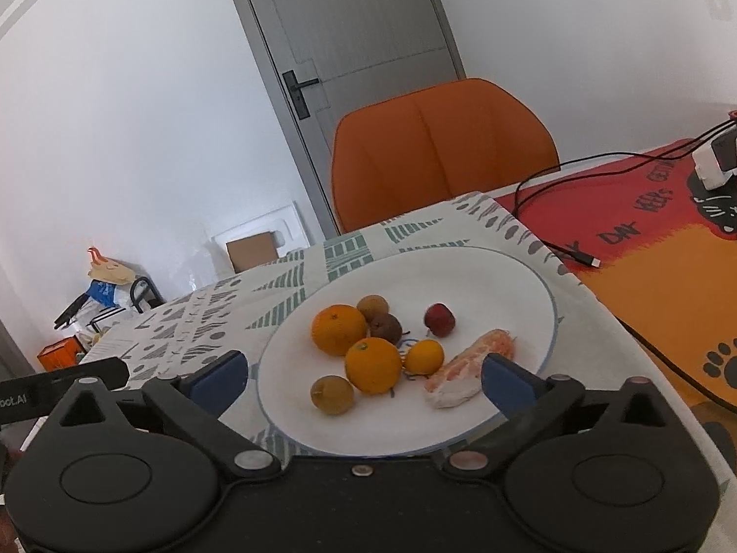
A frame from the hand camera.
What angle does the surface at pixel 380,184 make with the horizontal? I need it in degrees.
67°.
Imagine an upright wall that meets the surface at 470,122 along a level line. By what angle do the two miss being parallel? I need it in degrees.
22°.
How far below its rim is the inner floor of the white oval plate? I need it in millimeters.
33mm.
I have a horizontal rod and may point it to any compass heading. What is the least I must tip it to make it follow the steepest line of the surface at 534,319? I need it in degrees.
42°.
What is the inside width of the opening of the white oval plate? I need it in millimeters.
192mm.
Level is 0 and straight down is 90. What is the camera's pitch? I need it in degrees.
28°.
